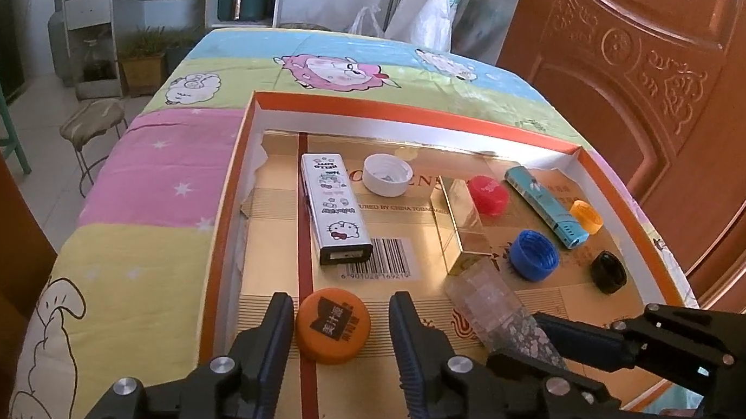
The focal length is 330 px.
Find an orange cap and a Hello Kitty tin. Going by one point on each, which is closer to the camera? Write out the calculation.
Orange cap: at (332, 326), depth ≈ 12.1 cm
Hello Kitty tin: at (334, 213), depth ≈ 16.4 cm
Depths: 12.1 < 16.4
Closer to the camera: orange cap
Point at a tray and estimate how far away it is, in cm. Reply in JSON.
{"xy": [456, 119], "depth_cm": 23.6}
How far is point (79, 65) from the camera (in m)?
1.255
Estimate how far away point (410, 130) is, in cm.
23.9
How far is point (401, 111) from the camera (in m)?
0.228
